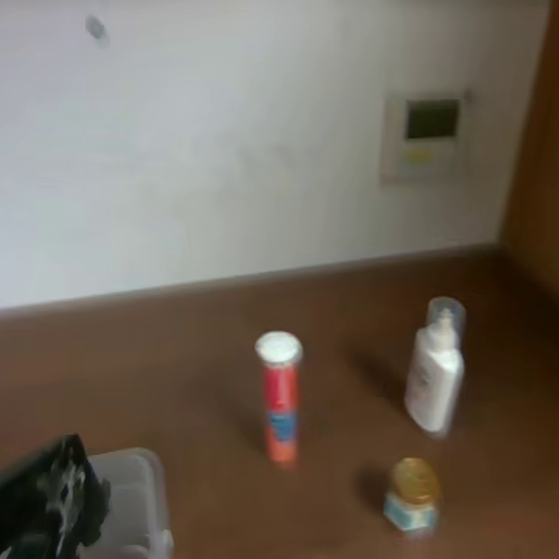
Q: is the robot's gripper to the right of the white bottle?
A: no
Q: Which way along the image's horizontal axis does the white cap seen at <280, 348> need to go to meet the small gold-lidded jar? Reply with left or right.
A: right
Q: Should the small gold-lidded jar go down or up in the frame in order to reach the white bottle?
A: up
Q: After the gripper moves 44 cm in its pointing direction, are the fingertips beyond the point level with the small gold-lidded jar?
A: yes
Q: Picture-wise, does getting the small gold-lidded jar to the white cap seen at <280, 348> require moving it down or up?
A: up
